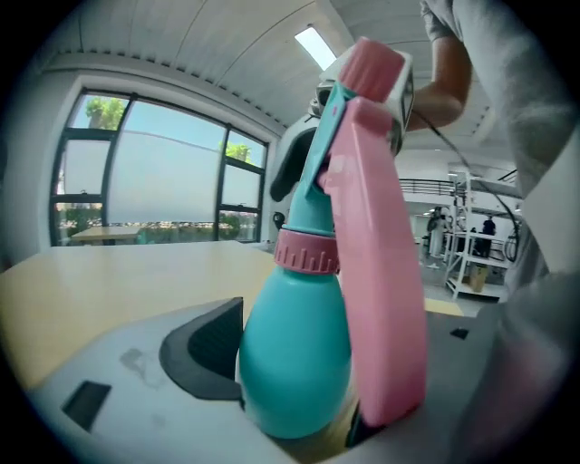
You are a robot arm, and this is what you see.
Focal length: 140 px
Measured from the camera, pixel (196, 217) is 1.97 m away.
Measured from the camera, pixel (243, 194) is 2.50 m away.
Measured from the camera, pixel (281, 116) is 2.17 m away.
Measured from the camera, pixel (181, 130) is 1.51 m away.
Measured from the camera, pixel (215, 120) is 1.81 m away.
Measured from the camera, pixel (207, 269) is 0.36 m away.
